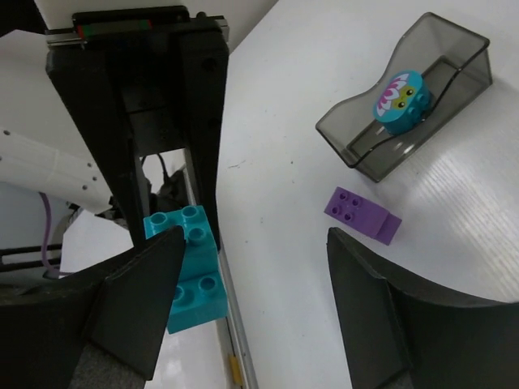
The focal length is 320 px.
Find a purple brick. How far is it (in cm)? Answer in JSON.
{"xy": [368, 218], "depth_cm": 30.5}
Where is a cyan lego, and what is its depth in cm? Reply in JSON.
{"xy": [200, 296], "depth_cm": 15.4}
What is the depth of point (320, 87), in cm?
46.8
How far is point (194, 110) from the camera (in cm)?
15.8
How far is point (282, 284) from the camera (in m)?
0.409
